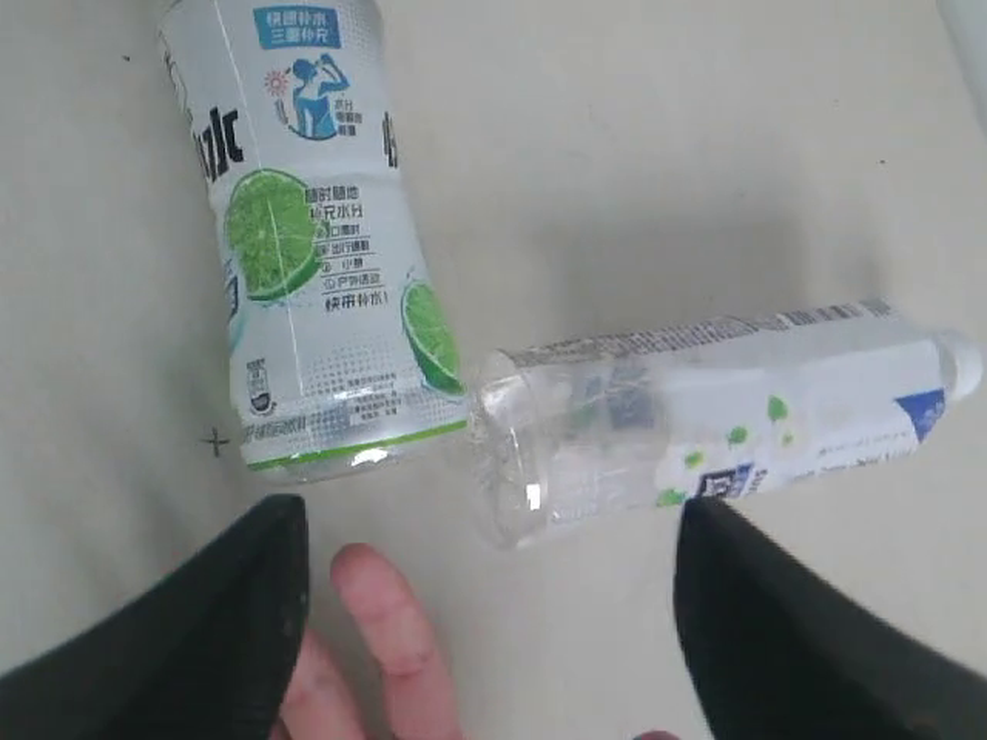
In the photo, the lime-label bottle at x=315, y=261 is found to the left of the gripper.
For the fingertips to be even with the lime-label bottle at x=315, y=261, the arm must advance 11 cm.
